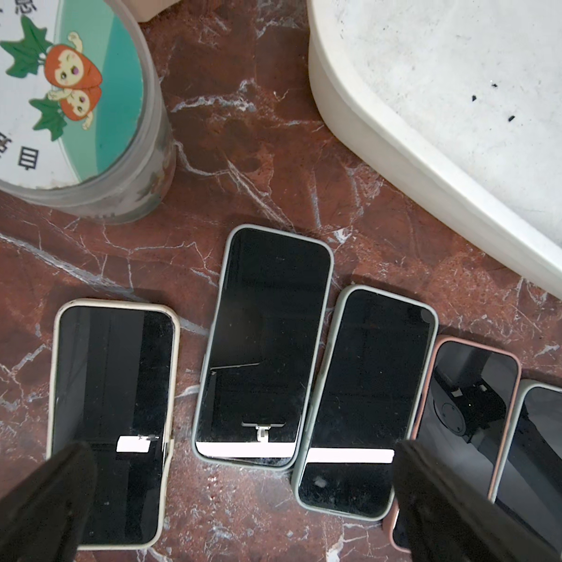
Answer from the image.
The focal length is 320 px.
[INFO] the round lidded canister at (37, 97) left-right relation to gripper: left
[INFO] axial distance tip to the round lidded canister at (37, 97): 7.2 centimeters
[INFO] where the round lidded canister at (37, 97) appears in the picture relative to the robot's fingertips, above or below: above
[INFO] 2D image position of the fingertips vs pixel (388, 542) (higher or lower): higher
